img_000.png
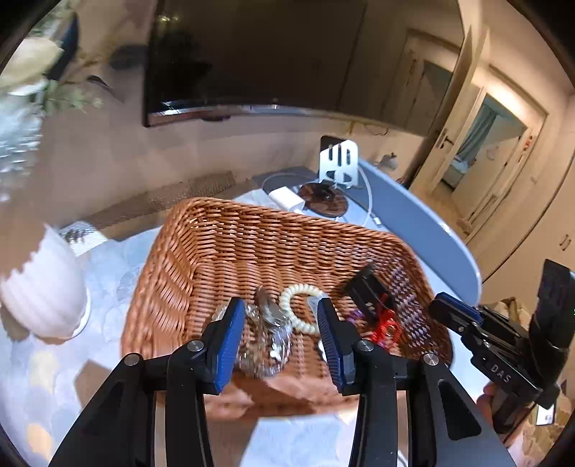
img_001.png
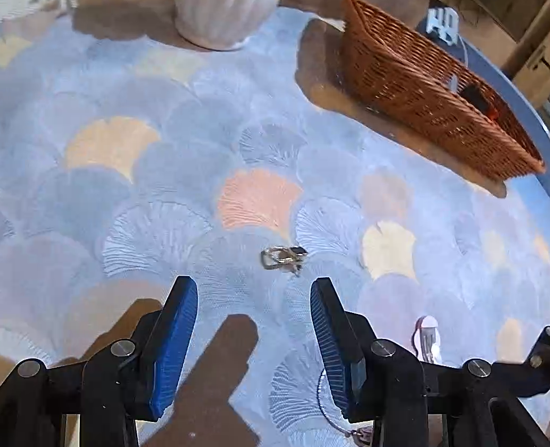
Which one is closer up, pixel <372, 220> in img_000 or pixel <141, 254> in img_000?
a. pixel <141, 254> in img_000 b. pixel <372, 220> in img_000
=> a. pixel <141, 254> in img_000
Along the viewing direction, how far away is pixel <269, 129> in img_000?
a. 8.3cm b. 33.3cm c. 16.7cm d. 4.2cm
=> b. 33.3cm
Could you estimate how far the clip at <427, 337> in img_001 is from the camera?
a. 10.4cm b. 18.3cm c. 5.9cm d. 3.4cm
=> b. 18.3cm
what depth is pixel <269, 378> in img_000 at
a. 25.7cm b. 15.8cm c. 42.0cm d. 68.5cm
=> b. 15.8cm
